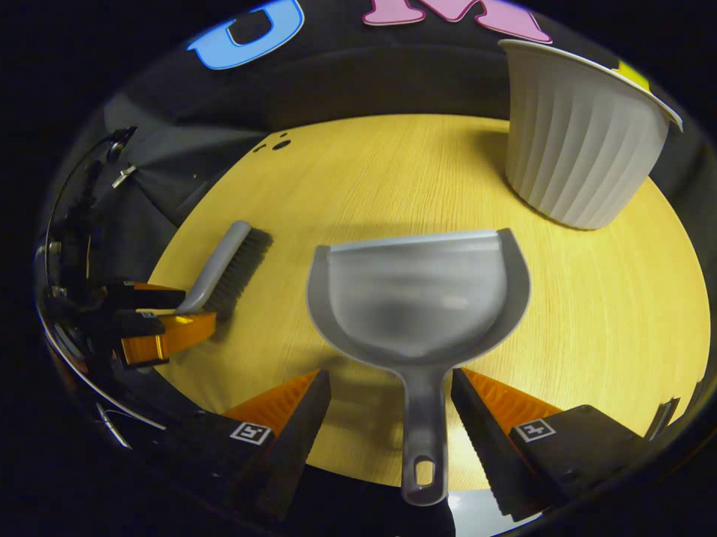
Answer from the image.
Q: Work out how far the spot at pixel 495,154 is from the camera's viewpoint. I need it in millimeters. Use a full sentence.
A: Relative to the camera, the spot at pixel 495,154 sits at a depth of 299 mm.
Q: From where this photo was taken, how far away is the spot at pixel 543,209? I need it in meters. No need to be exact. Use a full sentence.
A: From where the picture was taken, the spot at pixel 543,209 is about 0.21 m away.
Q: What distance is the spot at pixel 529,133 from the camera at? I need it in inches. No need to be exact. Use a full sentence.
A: Measured from the camera, the spot at pixel 529,133 is 6 in away.
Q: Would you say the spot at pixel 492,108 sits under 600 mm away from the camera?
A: Yes
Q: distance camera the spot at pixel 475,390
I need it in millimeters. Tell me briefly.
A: The spot at pixel 475,390 sits 102 mm from the camera.
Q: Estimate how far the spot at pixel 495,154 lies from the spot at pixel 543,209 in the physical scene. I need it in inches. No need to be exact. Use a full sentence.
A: A straight line from the spot at pixel 543,209 to the spot at pixel 495,154 would be 6 in long.
